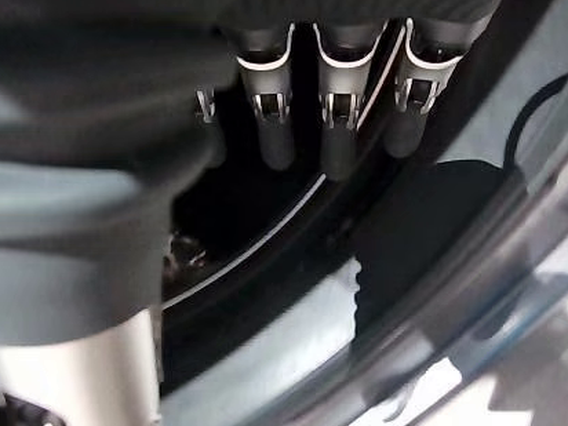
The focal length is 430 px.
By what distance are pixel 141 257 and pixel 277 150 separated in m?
0.101

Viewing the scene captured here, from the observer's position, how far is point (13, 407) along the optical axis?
68 mm

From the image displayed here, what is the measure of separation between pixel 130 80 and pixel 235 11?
0.102 ft

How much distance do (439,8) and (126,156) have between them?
2.36 inches

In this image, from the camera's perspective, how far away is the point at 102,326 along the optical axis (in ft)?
0.211

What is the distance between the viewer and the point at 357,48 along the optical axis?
122 millimetres

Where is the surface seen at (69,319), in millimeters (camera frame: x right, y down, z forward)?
(-31, 15, 61)

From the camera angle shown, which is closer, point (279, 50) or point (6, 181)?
point (6, 181)

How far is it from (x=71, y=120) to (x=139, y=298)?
1.18 inches

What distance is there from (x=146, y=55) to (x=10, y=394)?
57 millimetres

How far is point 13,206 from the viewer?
5.0cm

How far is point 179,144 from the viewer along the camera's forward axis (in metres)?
0.062

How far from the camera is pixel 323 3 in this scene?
0.077 meters

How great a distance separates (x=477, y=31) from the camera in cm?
11.1

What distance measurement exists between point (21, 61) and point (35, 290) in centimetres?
2.9

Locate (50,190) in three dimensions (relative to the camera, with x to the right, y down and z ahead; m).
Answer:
(-0.027, -0.002, 0.051)

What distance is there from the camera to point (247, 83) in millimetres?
143

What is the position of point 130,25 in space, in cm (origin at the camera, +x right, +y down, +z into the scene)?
(-1.7, -2.0, 5.0)

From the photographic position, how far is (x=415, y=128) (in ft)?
0.468
